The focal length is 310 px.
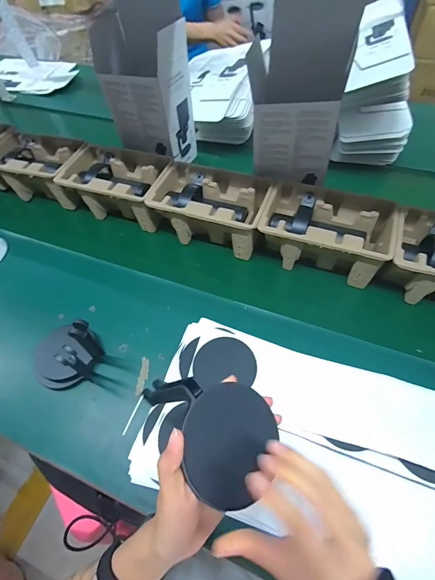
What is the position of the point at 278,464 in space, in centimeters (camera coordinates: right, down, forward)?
(4.6, 13.2, 23.4)

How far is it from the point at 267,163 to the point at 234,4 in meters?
1.005

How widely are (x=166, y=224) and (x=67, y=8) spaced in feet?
6.349

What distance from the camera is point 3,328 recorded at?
58.7 cm

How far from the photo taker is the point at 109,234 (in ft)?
2.475

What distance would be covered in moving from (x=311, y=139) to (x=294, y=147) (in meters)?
0.034

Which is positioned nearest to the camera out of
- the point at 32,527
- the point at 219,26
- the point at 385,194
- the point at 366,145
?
the point at 366,145

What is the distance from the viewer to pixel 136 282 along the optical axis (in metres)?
0.600

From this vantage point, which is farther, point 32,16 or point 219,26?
point 32,16

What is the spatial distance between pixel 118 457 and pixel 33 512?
0.897 m

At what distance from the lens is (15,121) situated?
1.247 m

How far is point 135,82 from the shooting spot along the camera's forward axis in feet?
2.135

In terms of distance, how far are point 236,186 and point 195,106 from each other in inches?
13.66

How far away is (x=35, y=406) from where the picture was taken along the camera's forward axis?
0.490 meters

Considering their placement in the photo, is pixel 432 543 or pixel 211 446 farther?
pixel 432 543

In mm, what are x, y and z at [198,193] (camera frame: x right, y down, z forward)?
(-40, -205, 656)

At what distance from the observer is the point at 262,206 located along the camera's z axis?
1.879ft

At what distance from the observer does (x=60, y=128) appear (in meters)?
1.353

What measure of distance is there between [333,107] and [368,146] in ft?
0.905

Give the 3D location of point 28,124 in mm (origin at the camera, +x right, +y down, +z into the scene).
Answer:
(-783, -687, 1282)

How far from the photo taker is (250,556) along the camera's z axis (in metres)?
0.227

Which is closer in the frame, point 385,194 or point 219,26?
point 385,194

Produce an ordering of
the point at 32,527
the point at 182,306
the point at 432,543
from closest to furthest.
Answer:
the point at 432,543 → the point at 182,306 → the point at 32,527
